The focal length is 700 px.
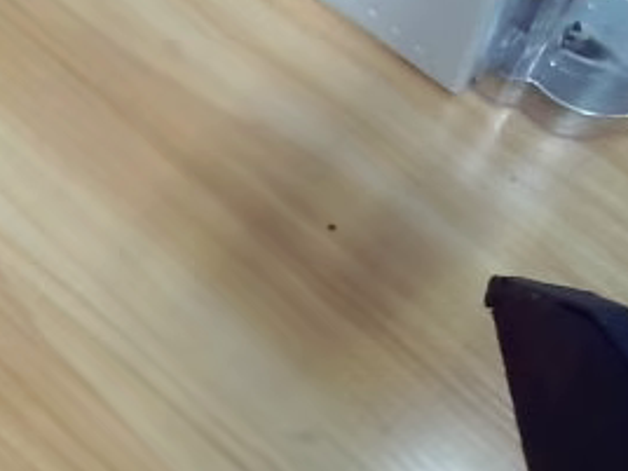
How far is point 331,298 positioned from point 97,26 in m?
0.17

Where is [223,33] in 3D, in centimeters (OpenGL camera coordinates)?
(-4.2, 9.1, -32.9)

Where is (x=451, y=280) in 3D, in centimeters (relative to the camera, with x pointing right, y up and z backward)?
(5.6, -1.9, -30.1)

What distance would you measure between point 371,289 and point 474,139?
0.248 ft

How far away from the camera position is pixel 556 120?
0.987ft

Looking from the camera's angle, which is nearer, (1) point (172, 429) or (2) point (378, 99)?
(1) point (172, 429)

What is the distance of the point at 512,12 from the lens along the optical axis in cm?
25.3

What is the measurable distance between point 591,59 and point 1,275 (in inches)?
10.03

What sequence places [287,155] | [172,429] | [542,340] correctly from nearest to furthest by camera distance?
[542,340] < [172,429] < [287,155]

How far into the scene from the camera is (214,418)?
294mm

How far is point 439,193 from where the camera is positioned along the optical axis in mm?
308

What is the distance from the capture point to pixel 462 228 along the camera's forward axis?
30.5cm

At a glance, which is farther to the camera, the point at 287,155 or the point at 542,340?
the point at 287,155

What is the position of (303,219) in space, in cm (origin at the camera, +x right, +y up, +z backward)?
(-0.5, 0.7, -31.0)

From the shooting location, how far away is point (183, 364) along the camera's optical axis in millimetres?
299

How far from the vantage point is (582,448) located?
3.70 inches

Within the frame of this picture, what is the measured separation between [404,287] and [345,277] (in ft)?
0.08

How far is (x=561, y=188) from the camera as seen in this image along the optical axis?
306 millimetres

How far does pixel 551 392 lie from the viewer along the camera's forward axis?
0.10 m

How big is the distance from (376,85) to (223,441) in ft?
0.55

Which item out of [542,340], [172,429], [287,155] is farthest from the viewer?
[287,155]

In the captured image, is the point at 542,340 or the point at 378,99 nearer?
the point at 542,340

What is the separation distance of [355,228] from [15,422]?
17.7 centimetres
